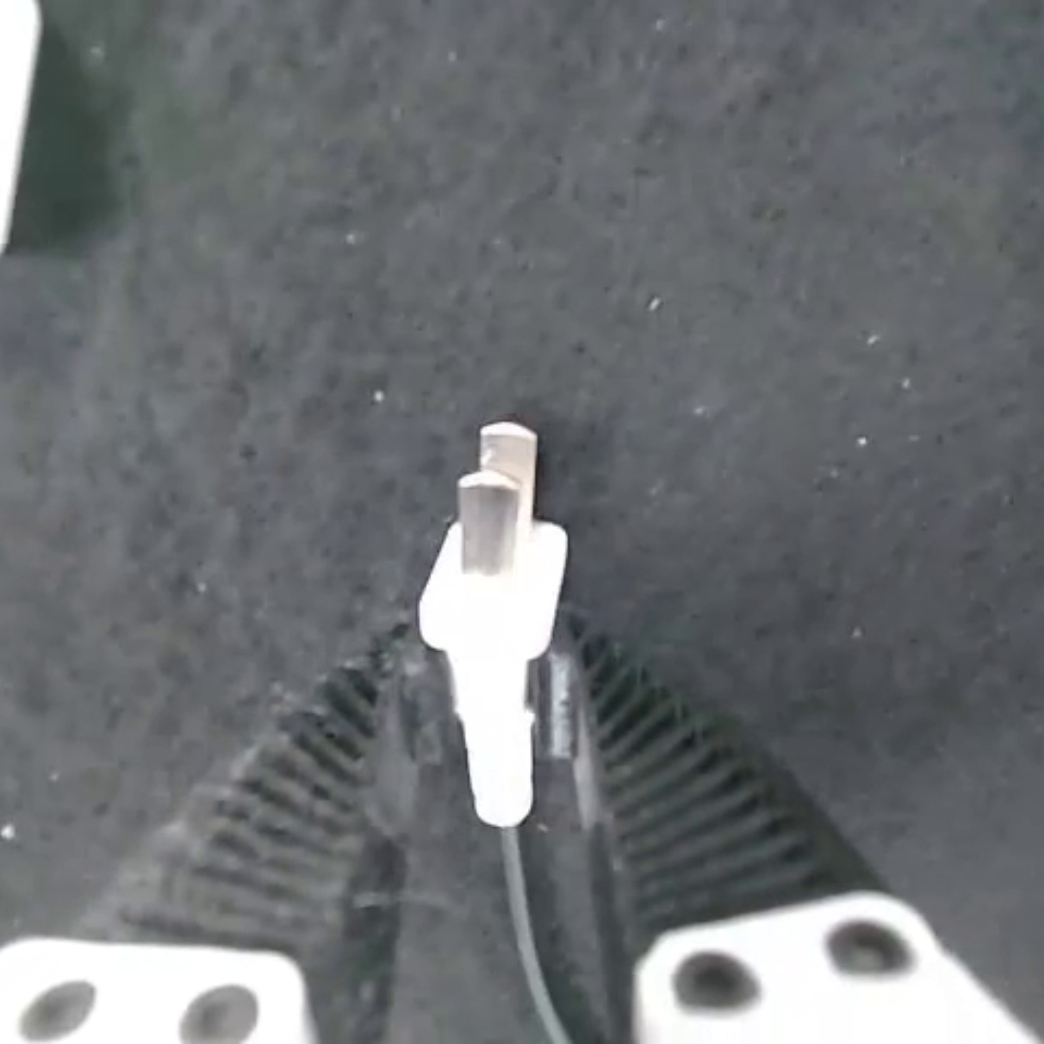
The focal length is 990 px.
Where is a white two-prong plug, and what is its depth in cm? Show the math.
Location: (490, 599)
Edges: (467, 762), (515, 424)
Apparent size = √((515 − 467)² + (762 − 424)²) = 341 px
Actual size ≈ 4.1 cm
Distance = focal length × actual size ÷ apparent size = 990 × 4.1 ÷ 341 = 11.9 cm
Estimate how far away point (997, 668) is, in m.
0.125
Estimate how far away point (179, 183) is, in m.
0.104
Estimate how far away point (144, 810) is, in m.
0.129
